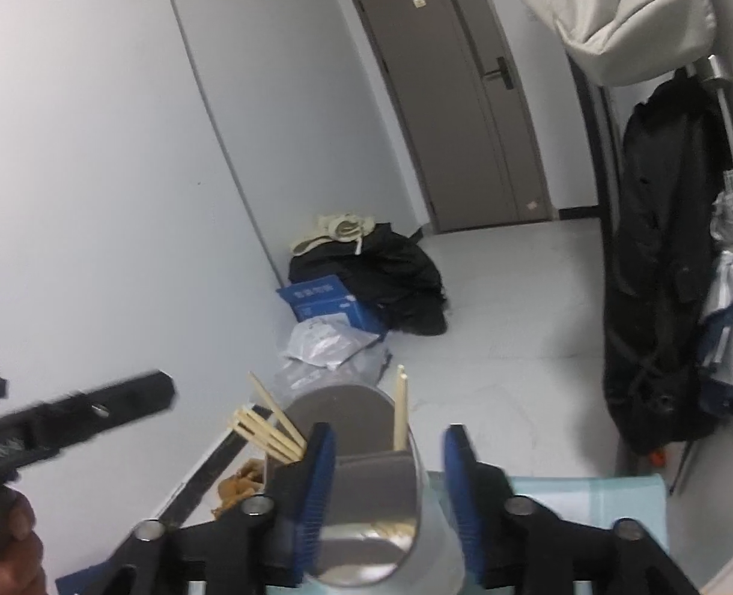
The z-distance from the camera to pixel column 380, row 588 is 0.17 m.
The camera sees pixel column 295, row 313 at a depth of 1.44 m.
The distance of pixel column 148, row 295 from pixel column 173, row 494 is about 0.61 m.
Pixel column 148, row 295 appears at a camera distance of 0.96 m.
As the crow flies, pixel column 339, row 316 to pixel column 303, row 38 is 1.53 m.
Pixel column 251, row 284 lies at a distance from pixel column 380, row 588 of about 1.23 m.
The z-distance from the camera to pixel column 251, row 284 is 1.30 m.
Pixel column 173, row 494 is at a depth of 0.91 m.
